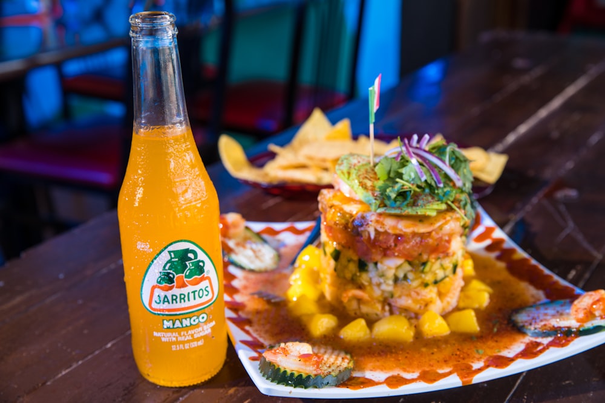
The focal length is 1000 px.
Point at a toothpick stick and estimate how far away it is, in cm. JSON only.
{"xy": [372, 110], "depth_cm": 71.6}
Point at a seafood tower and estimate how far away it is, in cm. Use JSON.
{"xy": [396, 231], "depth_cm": 70.8}
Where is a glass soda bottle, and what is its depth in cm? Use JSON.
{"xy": [169, 223], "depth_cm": 64.2}
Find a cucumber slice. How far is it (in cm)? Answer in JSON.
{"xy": [305, 365], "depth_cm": 65.0}
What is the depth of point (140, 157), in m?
0.657
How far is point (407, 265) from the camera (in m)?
0.728
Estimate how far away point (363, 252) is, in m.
0.727
